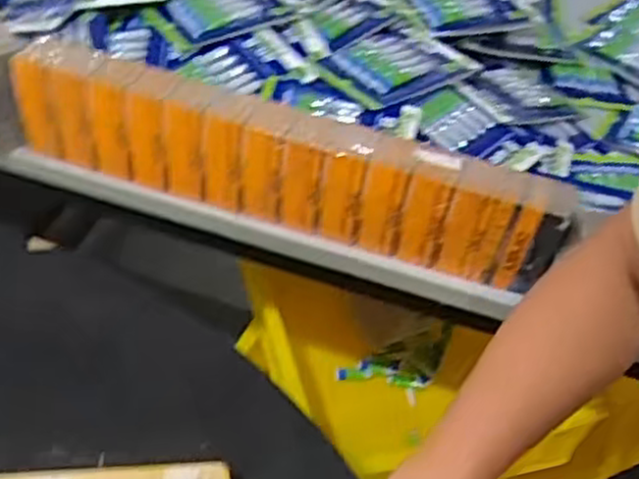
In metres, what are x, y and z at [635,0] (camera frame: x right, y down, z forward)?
(0.461, -0.348, 1.127)

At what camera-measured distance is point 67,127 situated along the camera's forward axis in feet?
2.391

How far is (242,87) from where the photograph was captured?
0.804 meters

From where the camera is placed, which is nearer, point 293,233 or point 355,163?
point 355,163

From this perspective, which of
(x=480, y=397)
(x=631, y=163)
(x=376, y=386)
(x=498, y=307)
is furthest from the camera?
(x=376, y=386)

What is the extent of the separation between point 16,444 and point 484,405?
13.54 inches

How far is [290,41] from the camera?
871 millimetres

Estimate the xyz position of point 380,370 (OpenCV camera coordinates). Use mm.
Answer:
(86, 186, 1091)

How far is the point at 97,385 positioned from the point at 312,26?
0.501m

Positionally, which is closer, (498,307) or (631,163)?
(498,307)

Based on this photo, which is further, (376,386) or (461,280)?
(376,386)

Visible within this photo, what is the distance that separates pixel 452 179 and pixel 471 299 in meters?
0.144

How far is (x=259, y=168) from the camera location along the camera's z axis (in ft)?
2.324

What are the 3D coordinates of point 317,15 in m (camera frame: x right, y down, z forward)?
(-0.002, -0.266, 0.911)

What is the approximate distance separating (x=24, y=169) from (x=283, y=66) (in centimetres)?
29.6

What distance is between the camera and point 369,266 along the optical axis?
75.4 cm

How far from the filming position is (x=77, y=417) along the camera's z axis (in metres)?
0.579

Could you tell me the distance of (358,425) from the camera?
1019mm

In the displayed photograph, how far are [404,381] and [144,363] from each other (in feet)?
1.797

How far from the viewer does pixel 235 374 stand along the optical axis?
0.612 m

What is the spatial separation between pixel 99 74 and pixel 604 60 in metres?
0.631

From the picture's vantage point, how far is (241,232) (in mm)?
769

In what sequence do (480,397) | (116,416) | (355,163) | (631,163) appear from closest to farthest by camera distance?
(480,397)
(116,416)
(355,163)
(631,163)
